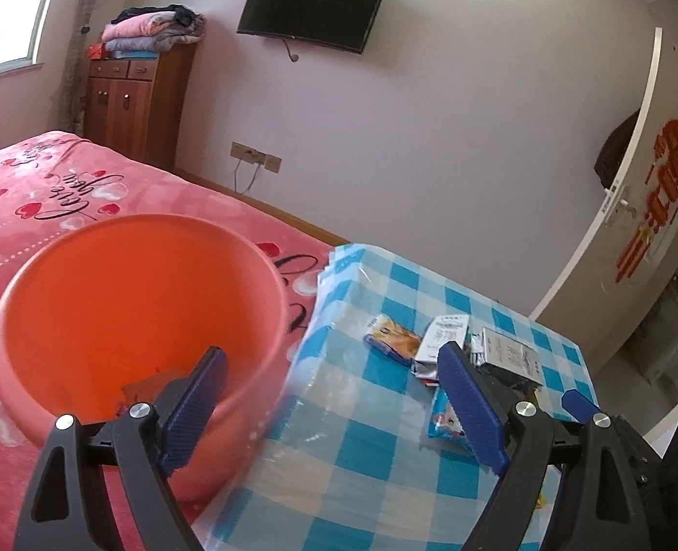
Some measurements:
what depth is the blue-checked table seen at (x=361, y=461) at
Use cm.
24.9
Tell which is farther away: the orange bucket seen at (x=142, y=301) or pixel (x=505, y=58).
pixel (x=505, y=58)
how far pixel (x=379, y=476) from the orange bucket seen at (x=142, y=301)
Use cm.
28.8
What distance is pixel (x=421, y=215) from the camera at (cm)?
149.9
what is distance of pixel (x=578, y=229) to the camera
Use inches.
48.4
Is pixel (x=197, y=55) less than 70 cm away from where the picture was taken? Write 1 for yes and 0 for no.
0
